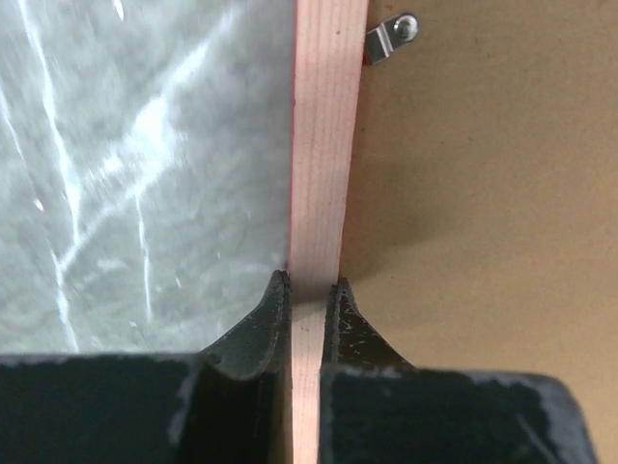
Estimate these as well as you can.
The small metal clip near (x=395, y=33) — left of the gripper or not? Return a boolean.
False
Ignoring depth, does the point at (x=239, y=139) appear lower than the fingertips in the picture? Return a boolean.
False
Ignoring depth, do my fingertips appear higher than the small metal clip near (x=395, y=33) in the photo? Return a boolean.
False
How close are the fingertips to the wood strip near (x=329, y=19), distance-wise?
3.4 inches
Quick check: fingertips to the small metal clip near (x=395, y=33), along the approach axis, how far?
1.1 inches
